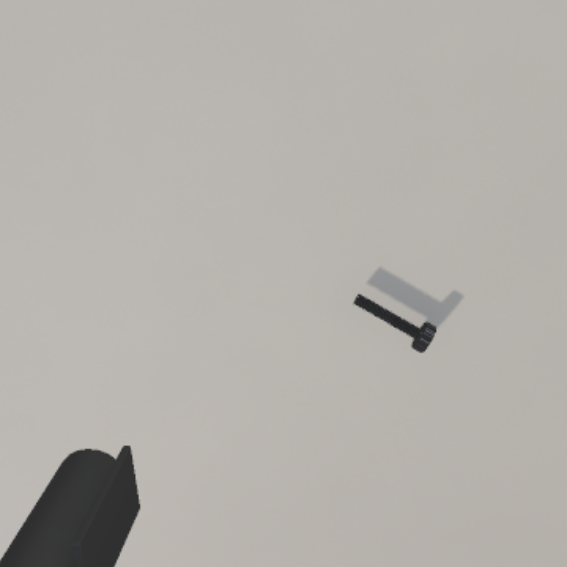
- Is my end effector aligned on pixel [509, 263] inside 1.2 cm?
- no
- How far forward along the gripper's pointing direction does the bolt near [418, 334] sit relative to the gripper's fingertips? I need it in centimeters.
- 5.9 cm
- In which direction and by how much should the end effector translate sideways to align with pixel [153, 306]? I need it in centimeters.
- left 5.9 cm
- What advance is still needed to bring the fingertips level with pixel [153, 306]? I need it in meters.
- 0.067 m
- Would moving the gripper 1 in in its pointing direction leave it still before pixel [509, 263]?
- yes
